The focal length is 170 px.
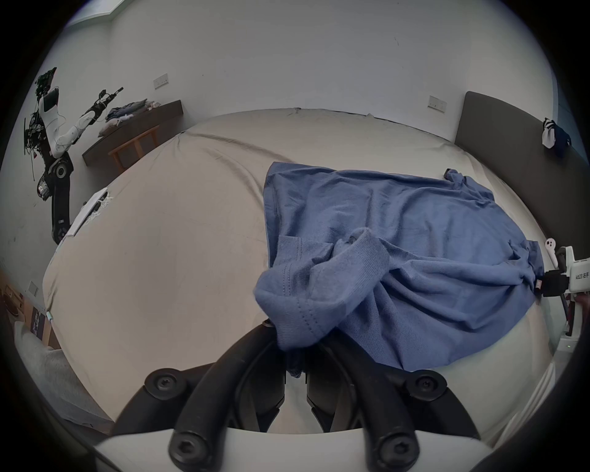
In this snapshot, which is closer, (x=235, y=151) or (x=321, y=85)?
(x=235, y=151)

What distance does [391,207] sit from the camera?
0.803 ft

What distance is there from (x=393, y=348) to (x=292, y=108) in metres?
1.336

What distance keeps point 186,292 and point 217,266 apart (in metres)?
0.048

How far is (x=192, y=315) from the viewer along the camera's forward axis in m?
0.149

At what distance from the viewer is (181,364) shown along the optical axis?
0.113 metres

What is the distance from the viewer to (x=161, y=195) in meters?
0.304

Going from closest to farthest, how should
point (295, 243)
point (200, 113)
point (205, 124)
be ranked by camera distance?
point (295, 243) < point (205, 124) < point (200, 113)

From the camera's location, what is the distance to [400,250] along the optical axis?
171mm

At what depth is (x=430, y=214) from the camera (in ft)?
0.791

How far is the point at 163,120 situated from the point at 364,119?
1391 millimetres

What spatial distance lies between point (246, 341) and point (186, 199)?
30.5cm

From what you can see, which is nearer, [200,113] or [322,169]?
[322,169]

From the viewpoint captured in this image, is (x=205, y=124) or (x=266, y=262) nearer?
(x=266, y=262)

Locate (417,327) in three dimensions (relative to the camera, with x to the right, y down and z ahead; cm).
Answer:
(11.3, 8.4, 12.2)

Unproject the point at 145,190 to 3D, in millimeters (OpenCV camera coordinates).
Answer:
(-379, -116, 328)

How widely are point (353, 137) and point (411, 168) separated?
0.243 metres

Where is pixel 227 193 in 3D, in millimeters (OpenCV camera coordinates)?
(-120, -77, 288)

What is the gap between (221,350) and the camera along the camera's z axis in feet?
0.420

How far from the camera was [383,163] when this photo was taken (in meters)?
0.380

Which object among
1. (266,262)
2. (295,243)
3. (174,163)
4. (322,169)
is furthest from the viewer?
(174,163)

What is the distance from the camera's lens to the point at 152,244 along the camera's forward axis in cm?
21.3

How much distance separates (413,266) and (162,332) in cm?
27.4
